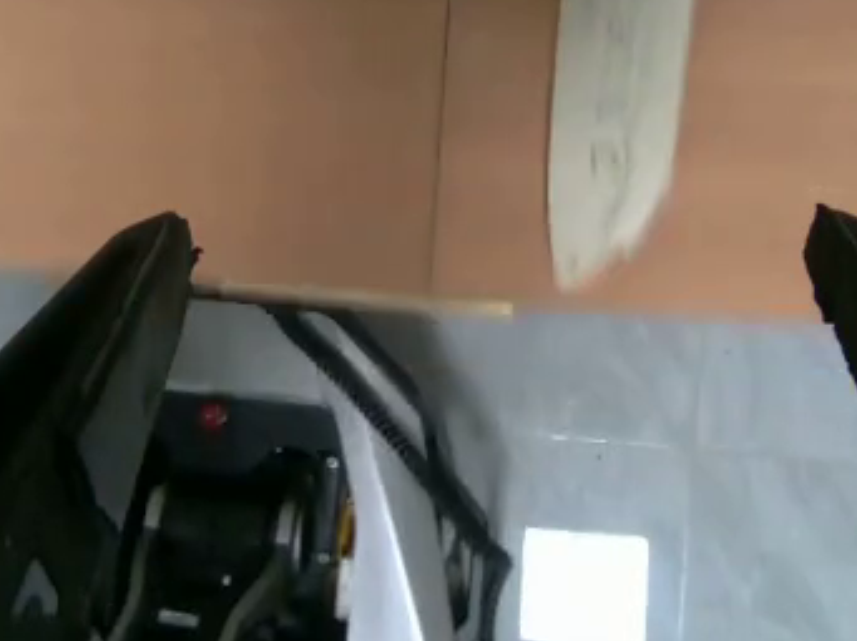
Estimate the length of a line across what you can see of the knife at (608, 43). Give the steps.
True size ≈ 3.9 cm
Endpoints: (558, 39), (686, 51)
Size in pixels = √((686 − 558)² + (51 − 39)²) = 129 px
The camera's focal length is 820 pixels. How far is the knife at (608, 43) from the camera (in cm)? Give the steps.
Depth = focal length × true size ÷ size in pixels = 820 × 3.9 ÷ 129 = 24.8 cm
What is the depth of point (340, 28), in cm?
29.2
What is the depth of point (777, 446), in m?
0.968
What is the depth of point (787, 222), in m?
0.283
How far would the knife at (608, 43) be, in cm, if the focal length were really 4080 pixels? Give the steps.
Depth = focal length × true size ÷ size in pixels = 4080 × 3.9 ÷ 129 = 123.3 cm
